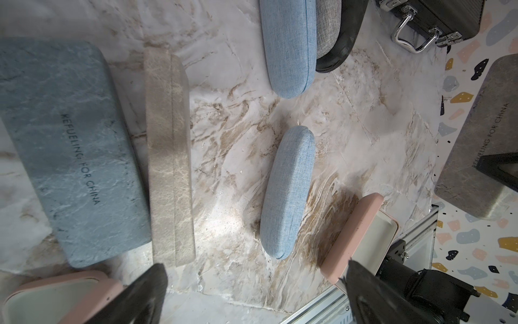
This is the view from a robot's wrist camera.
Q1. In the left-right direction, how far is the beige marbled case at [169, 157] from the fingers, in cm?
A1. left: 6.5 cm

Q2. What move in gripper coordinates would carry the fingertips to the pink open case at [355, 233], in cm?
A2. right: 16.1 cm; down: 13.0 cm; forward: 15.3 cm

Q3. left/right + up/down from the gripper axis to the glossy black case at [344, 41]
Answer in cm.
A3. right: 10.3 cm; up: 11.5 cm

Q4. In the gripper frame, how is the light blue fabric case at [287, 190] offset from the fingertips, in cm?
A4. right: 3.7 cm; down: 3.0 cm; forward: 11.5 cm

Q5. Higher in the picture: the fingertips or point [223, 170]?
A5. point [223, 170]

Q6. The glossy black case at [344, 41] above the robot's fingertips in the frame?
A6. yes

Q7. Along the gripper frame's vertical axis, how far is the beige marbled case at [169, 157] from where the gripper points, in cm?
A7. up: 3.2 cm

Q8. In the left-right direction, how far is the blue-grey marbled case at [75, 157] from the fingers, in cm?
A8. left: 13.6 cm

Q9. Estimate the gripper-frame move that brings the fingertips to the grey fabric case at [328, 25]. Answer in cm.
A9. right: 7.8 cm; up: 12.8 cm; forward: 17.5 cm

